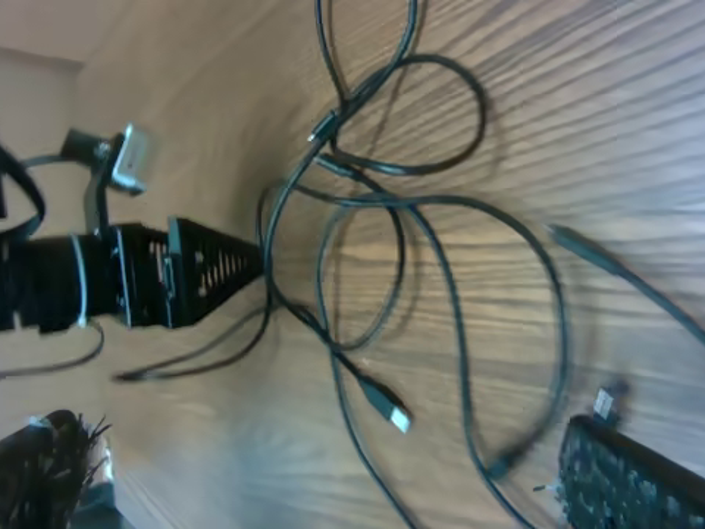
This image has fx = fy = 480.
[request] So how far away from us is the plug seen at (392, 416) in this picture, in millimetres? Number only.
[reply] 323
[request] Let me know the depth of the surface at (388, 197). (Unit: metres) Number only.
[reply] 0.315
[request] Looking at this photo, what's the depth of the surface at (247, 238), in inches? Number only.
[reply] 17.5
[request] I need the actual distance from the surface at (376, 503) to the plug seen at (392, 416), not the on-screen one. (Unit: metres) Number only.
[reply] 0.074
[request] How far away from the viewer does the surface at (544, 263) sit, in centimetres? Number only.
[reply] 24.4
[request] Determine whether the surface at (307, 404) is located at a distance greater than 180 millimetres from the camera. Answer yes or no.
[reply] Yes
